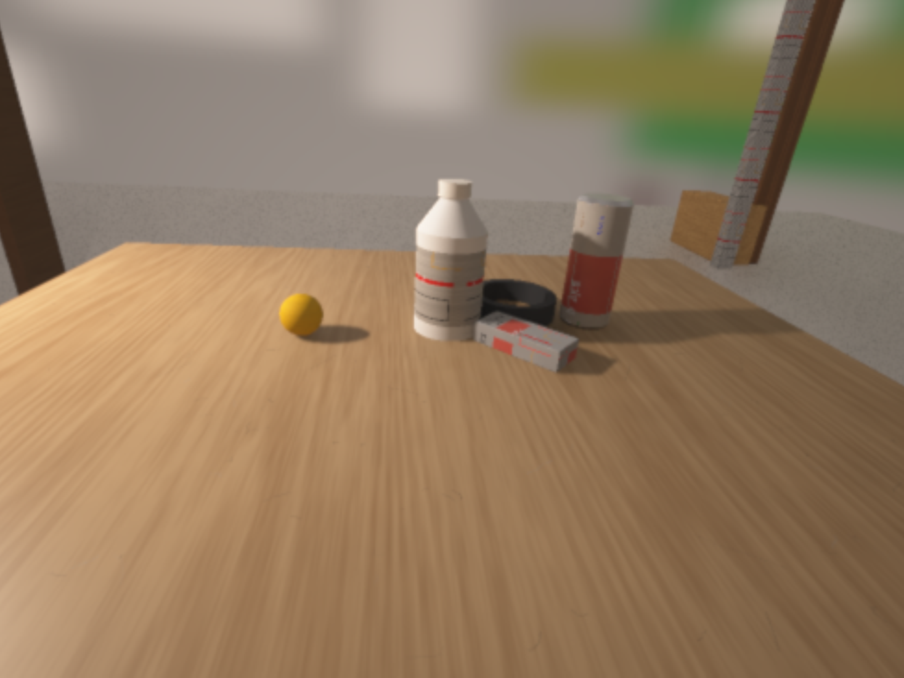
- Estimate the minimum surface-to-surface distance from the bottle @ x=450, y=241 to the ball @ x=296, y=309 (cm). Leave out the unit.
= 8.9
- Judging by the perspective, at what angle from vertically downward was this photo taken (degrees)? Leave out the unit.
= 64
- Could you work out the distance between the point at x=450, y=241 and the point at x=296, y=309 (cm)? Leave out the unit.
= 15.2
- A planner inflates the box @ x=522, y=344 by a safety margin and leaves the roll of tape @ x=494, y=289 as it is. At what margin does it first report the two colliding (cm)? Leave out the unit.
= 0.6
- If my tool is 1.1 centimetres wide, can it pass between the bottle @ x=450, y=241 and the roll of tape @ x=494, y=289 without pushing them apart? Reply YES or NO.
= NO
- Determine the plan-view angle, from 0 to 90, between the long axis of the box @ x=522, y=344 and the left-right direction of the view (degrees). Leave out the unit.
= 39
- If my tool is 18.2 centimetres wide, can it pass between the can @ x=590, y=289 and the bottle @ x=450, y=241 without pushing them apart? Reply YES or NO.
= NO
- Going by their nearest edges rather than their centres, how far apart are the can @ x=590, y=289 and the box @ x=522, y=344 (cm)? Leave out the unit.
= 6.3
